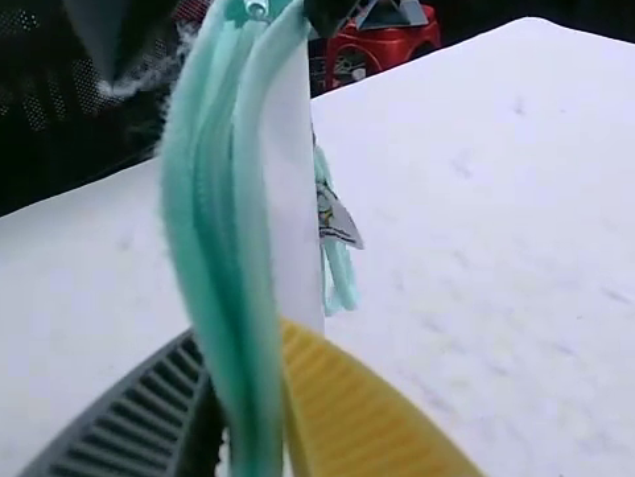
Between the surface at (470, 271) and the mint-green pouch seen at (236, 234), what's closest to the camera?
mint-green pouch seen at (236, 234)

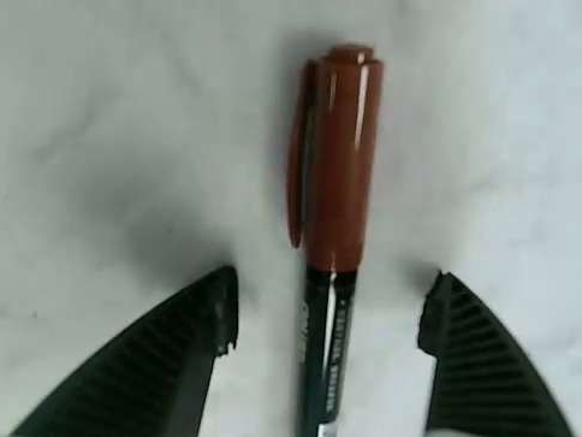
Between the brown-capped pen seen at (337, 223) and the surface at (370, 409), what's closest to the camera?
brown-capped pen seen at (337, 223)

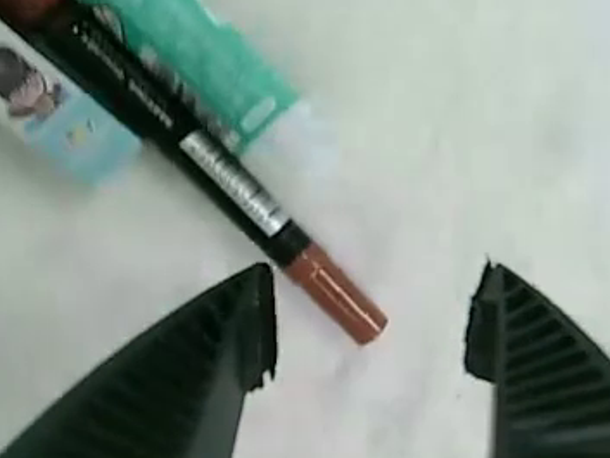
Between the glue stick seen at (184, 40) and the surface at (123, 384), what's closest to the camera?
surface at (123, 384)

